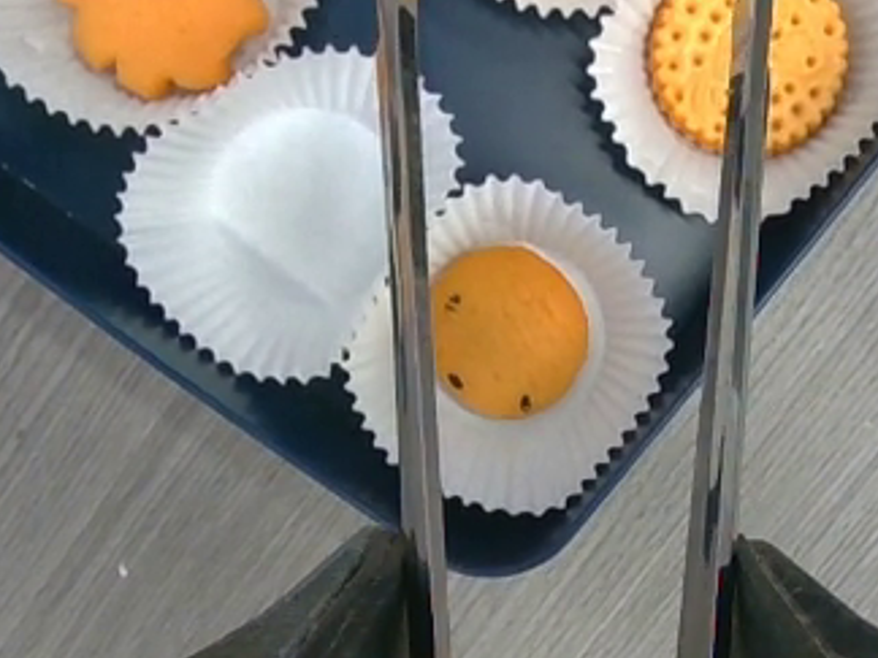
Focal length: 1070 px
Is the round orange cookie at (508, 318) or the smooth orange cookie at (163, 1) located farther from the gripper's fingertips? The smooth orange cookie.
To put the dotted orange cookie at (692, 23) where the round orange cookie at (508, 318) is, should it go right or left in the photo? Left.
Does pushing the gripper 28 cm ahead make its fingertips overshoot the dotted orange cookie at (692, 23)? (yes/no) Yes.
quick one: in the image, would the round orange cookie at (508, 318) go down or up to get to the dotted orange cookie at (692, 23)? Up.
